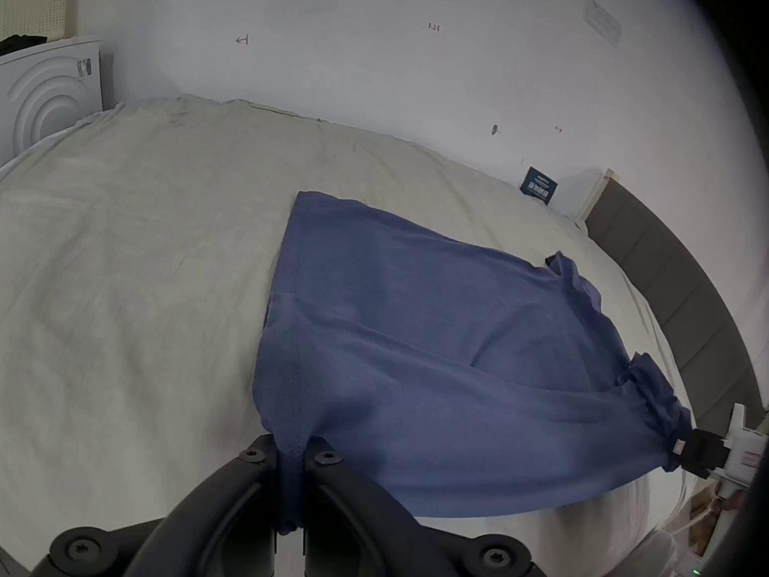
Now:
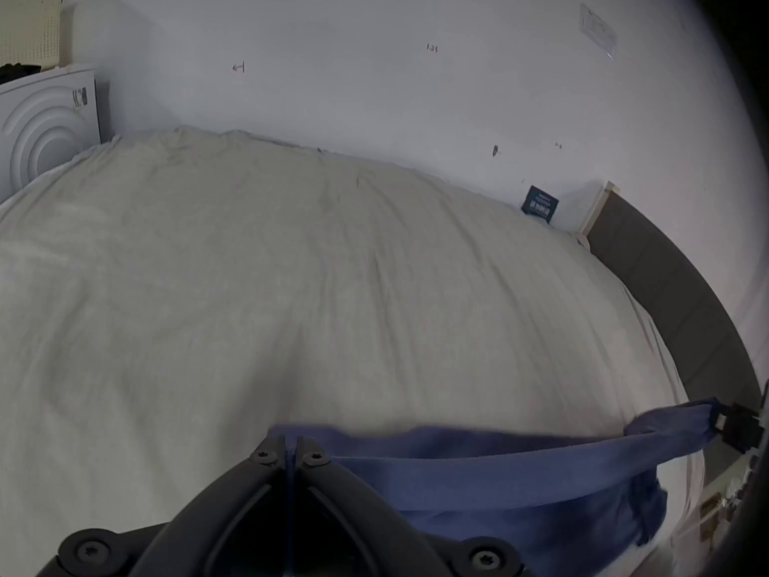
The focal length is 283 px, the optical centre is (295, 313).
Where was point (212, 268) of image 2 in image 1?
[208, 204]
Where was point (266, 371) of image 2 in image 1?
[253, 288]
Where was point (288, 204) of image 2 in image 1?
[285, 159]
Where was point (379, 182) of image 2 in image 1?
[376, 149]
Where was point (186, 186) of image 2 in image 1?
[187, 142]
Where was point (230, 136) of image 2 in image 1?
[231, 105]
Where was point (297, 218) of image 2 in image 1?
[293, 170]
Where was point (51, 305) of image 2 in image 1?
[49, 238]
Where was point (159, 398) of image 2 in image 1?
[146, 308]
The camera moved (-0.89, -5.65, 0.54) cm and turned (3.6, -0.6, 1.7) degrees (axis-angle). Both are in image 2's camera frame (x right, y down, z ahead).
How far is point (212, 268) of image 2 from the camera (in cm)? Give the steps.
Same point in image 1: (208, 204)
Lens distortion: too large to triangulate
Depth ≈ 32.5 cm
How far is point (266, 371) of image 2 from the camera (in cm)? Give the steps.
Same point in image 1: (253, 288)
Lens distortion: small
Corrected for the turn = (253, 288) rotated by (-3.6, 0.6, -1.7) degrees = (256, 307)
Parallax in y = 307 − 371 = -64 px
Pixels from centre = 307 − 313 = -6 px
Depth = (focal length × move down − pixels from centre × move ahead) ÷ parallax = (283 × (-5.65) − (-6) × 0.54) ÷ (-64) = (-1598.95 − (-3.24)) ÷ (-64) = -1595.71 ÷ (-64) = 24.9 cm
